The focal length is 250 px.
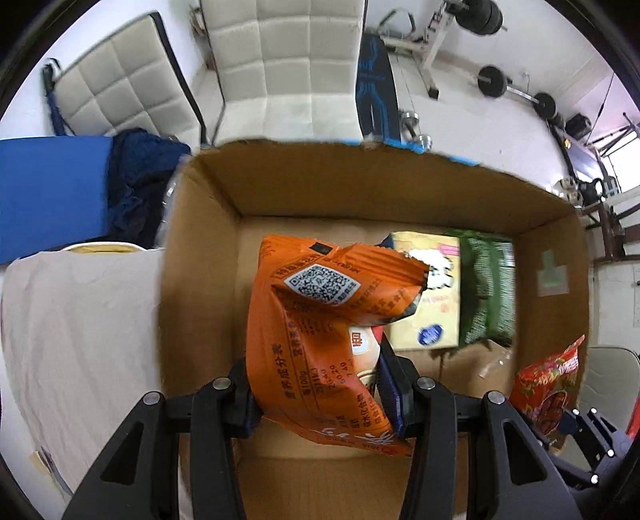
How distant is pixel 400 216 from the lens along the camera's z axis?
19.8 cm

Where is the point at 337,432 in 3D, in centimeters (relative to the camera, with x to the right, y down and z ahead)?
(0.6, 5.7, 7.2)

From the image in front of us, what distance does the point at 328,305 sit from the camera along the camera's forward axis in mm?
73

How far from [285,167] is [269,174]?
0.012 meters

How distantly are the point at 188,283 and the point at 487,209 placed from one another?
22.4 cm

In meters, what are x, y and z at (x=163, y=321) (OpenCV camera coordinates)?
(-0.073, 0.024, 0.096)

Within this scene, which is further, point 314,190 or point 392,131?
point 392,131

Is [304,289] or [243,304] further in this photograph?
[243,304]

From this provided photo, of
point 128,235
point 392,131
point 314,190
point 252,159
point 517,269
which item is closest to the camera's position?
point 252,159

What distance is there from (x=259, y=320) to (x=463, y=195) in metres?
0.160

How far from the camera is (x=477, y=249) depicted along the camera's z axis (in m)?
0.183

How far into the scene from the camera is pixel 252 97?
533 millimetres

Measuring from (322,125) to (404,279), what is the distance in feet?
2.007

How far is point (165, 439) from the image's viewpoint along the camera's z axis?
0.051 meters

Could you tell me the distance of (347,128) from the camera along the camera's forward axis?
22.27 inches

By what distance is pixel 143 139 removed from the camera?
435 mm

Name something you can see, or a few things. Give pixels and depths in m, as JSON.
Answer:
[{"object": "open cardboard box", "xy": [200, 256], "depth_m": 0.137}, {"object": "orange snack packet", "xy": [316, 320], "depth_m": 0.075}]

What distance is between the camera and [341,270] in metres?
0.073
